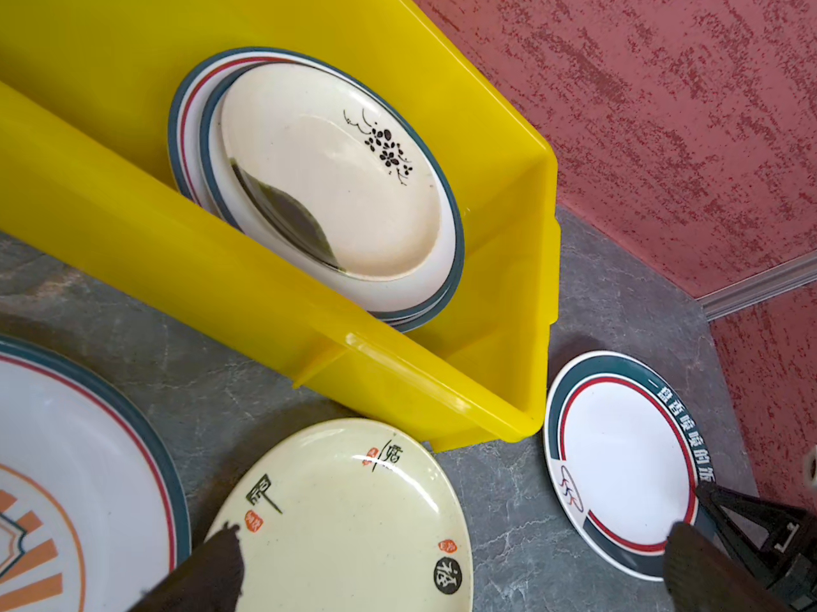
A crop window starts centred on the image; to bring it closer to the lettered plate seen at column 626, row 451, should it slide left or right? Answer in JSON. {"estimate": "right"}
If the yellow plastic bin seen at column 26, row 37 were pushed to the right in the image, would it end up nearer the photo's centre? Answer in JSON. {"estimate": "yes"}
